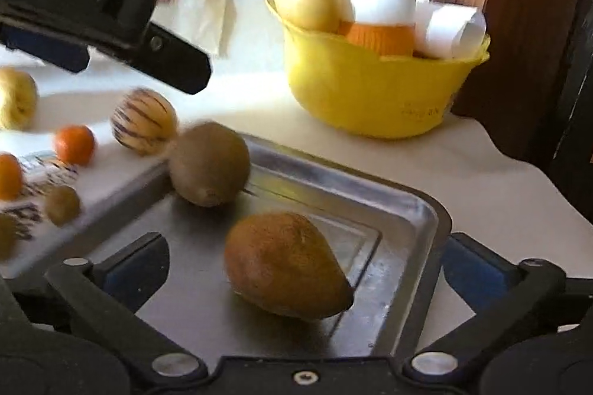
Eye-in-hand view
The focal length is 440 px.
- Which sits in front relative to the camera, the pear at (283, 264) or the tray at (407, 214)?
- The pear is in front.
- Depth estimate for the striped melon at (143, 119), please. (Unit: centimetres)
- That's 31.2 centimetres.
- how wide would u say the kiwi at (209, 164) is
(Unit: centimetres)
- Maybe 5.5 centimetres.
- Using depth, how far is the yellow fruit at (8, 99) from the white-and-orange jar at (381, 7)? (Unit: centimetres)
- Just about 32.2 centimetres.
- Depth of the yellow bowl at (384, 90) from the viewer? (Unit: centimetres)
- Its depth is about 35.2 centimetres.
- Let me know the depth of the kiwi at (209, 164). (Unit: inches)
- It's about 10.8 inches away.
